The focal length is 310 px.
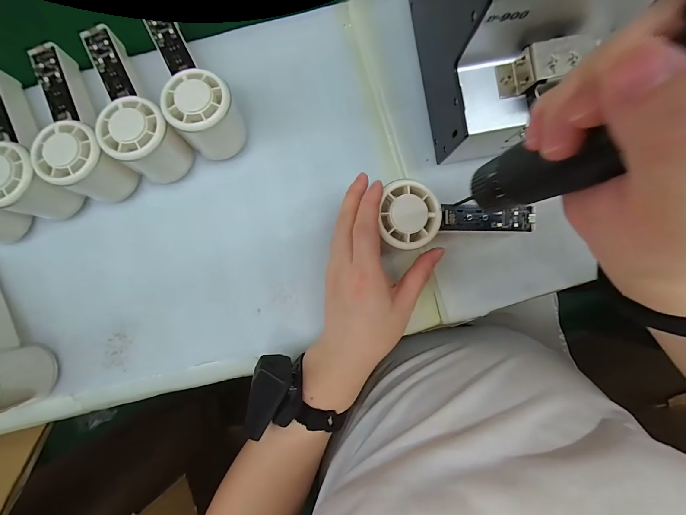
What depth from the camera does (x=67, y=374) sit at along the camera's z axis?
12.20 inches

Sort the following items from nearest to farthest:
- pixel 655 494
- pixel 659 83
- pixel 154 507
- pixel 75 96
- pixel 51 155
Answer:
pixel 659 83, pixel 655 494, pixel 51 155, pixel 75 96, pixel 154 507

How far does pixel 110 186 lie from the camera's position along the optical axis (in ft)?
0.951

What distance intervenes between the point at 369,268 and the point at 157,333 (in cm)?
23.8

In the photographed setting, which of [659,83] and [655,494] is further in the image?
[655,494]

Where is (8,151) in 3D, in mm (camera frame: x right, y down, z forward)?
(-280, -89, 257)

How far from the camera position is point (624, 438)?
0.662ft

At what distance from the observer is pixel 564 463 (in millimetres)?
193

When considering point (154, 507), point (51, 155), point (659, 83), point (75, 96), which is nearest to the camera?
point (659, 83)

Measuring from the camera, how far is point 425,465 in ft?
0.693

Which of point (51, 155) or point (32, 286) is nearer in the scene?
point (51, 155)

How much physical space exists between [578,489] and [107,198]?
431 millimetres

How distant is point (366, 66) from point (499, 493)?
1.201 ft

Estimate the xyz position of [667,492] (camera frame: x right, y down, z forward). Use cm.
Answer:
(17.1, 12.4, 16.1)

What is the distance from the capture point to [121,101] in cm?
25.9

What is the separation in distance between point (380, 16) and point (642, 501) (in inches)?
16.38

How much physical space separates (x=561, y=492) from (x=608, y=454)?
43 millimetres

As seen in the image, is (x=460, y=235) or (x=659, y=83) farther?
(x=460, y=235)

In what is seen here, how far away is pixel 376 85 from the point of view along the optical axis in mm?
308

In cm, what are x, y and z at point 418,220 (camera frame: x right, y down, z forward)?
(6.1, -3.0, 24.8)

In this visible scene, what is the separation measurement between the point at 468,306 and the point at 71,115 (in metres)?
0.411

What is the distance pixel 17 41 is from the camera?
2.271 feet

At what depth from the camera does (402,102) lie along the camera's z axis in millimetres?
306
